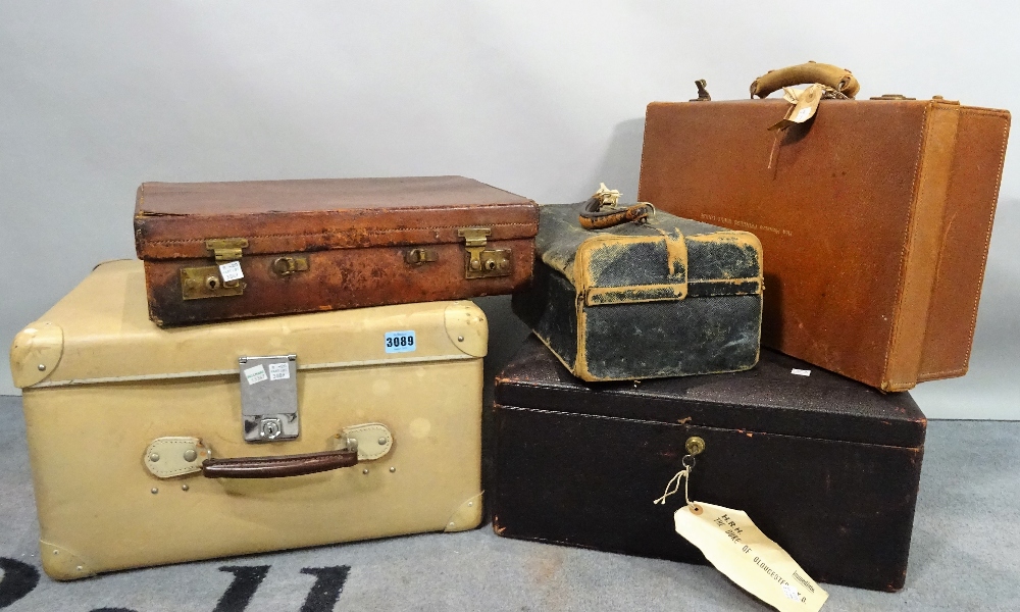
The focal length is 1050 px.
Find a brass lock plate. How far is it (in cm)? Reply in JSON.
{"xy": [207, 284], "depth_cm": 97.2}
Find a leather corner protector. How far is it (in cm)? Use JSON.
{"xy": [36, 353], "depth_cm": 93.9}
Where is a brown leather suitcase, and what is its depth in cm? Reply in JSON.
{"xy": [745, 462], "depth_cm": 100.0}
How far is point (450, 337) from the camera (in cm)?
102.6
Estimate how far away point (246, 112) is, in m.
1.30
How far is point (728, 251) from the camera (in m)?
1.01
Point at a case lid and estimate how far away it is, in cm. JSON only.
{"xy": [214, 350], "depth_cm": 97.8}
